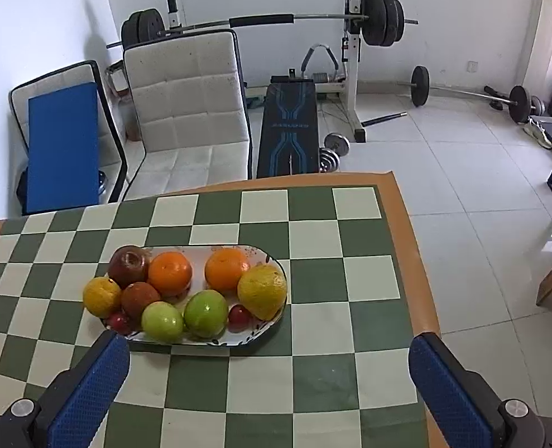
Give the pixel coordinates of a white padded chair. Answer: (187, 109)
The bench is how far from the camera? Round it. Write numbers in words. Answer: one hundred seventy-six centimetres
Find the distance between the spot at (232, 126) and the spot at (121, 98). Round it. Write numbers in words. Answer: one hundred twenty-three centimetres
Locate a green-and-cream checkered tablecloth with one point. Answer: (315, 388)
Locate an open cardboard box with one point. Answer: open cardboard box not found
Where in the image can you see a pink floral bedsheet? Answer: no pink floral bedsheet visible
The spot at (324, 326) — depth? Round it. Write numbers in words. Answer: forty-five centimetres
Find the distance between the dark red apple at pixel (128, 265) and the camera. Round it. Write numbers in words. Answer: forty-five centimetres
